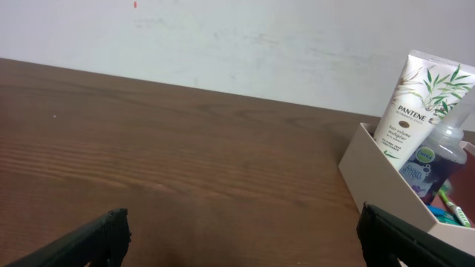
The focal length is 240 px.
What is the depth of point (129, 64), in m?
0.572
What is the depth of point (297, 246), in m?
0.280
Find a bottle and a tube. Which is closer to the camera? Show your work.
Bottle: at (438, 159), depth ≈ 33.3 cm
Tube: at (436, 81), depth ≈ 28.2 cm
Comparison: 28.2 < 33.3
Closer: tube
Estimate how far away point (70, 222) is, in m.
0.256
